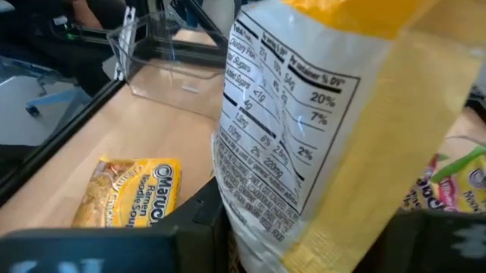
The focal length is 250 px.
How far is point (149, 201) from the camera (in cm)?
26.4
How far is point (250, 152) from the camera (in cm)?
6.9
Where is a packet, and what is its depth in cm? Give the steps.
Pixel: (129, 200)
Endpoints: (85, 192), (178, 192)
Size in the image = 178 - 85 = 93 px
True size ≈ 10.3 cm
Depth = focal length * true size / size in the image = 250 * 10.3 / 93 = 27.7 cm
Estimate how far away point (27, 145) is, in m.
0.35
